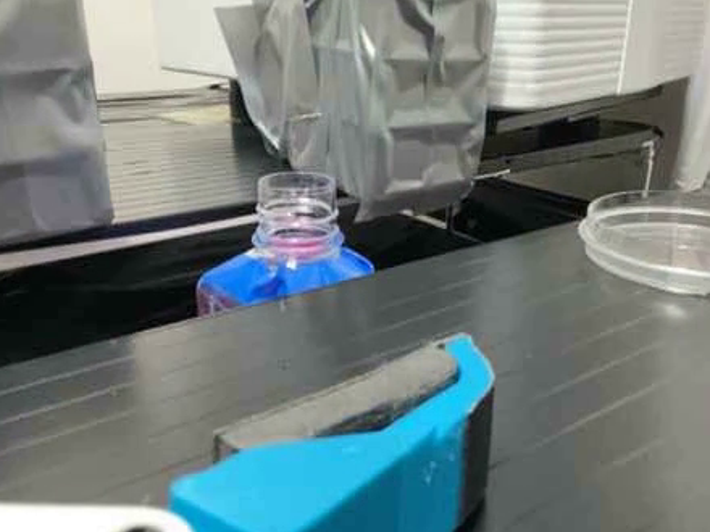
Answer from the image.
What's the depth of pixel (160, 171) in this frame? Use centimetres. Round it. Around 46 centimetres
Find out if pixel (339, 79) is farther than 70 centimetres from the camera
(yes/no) No
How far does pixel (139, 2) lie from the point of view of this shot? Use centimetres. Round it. Around 85 centimetres
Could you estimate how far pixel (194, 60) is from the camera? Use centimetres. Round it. Around 62 centimetres
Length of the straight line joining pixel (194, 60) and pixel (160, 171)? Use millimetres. Around 201 millimetres
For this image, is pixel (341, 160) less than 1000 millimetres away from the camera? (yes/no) Yes
